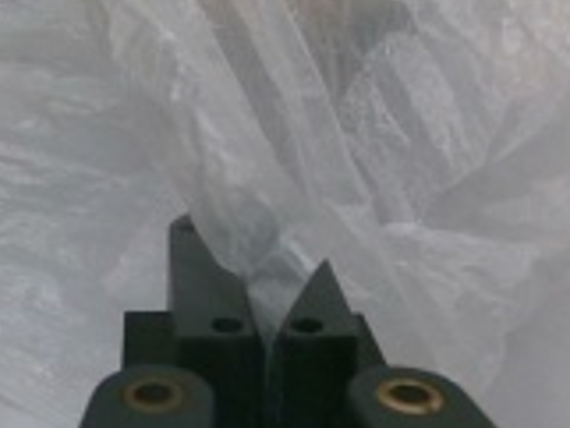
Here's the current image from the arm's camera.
point (543, 1) camera depth (millimetres)	178
d(point (185, 37), point (543, 1)) (millimetres)	99
sensor-to-point (217, 178) distance (millimetres)	101
point (196, 238) observed depth (millimetres)	110
less depth (point (412, 394) vs point (185, 37))	point (412, 394)
